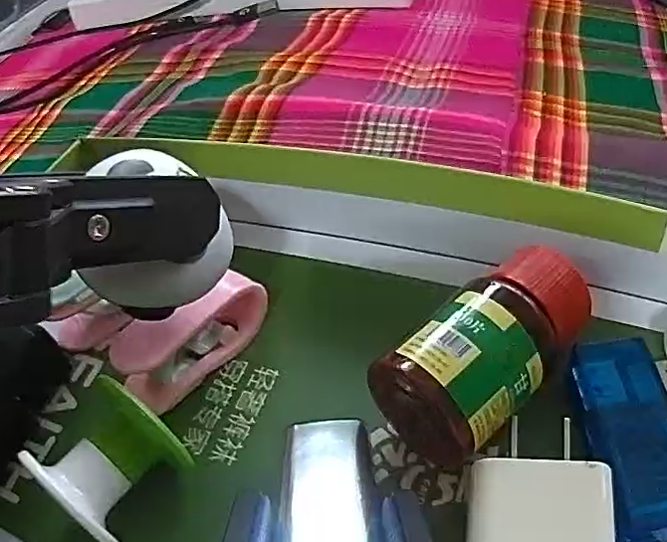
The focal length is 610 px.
**Let me know the depth of the surface at (x=602, y=277). Answer in a sentence.**
The image puts the surface at (x=602, y=277) at a depth of 16.9 cm.

**Compute the norm of the vector from the surface at (x=98, y=101) to the surface at (x=370, y=337). Answer in a sentence.**
distance from the surface at (x=98, y=101) to the surface at (x=370, y=337) is roughly 23.0 cm

**Which is closer to the camera if you compare the surface at (x=98, y=101) and the surface at (x=386, y=145)? Answer in a sentence.**
The surface at (x=98, y=101) and the surface at (x=386, y=145) differ in depth, and the closer of them is the surface at (x=386, y=145).

